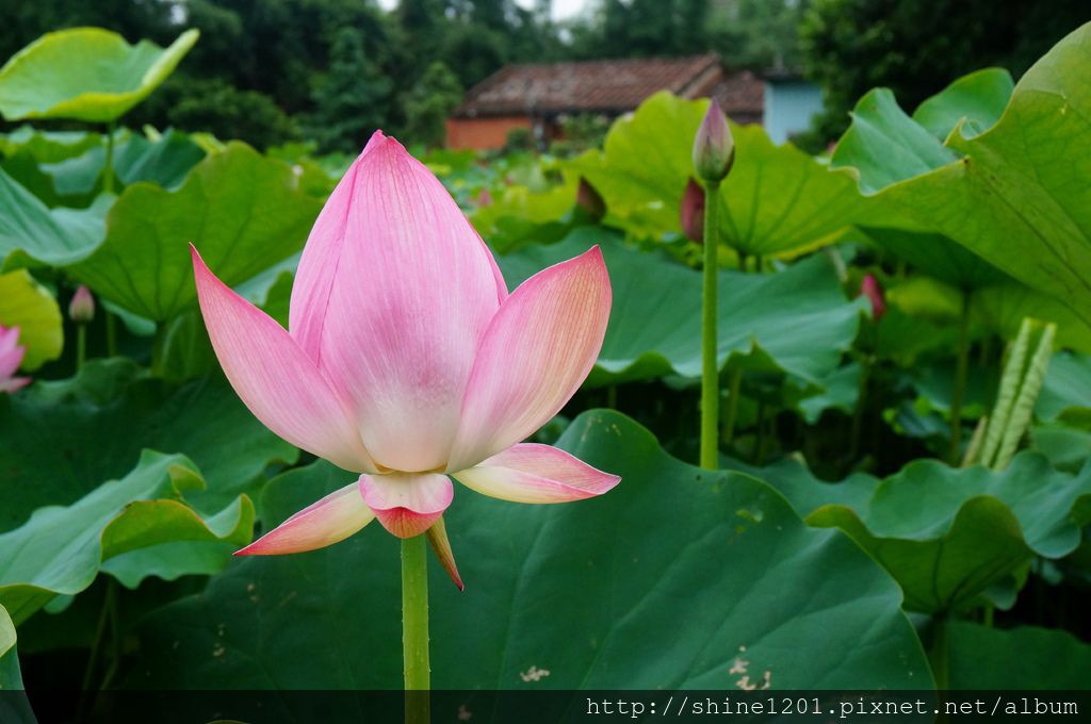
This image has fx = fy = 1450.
**Question:** Which has the larger depth value, the surface at (60, 73) or the large green lotus leaf located at (556, 591)?
**Answer:** the surface at (60, 73)

**Question:** what is distance of the surface at (345, 588) to the camera
(in inches)
**Answer:** 29.1 inches

**Question:** i need the depth for the surface at (459, 368)
(in inches)
**Answer:** 28.2 inches

**Question:** the depth at the surface at (322, 413)? (in inches)
**Answer:** 28.1 inches

**Question:** Find the real distance, not the image one, between the large green lotus leaf located at (556, 591) and the surface at (322, 413). (in inches)
**Answer:** 5.9 inches

**Question:** distance from the surface at (459, 368) to the surface at (60, 73)? (in inches)
**Answer:** 13.4 inches

